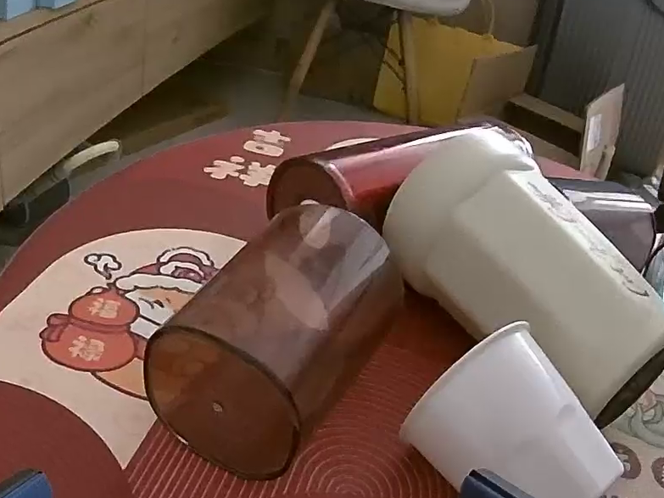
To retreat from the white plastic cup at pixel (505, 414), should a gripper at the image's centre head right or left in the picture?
Left.
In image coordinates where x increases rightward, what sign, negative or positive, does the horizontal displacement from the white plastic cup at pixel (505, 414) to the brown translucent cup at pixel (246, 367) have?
Negative.
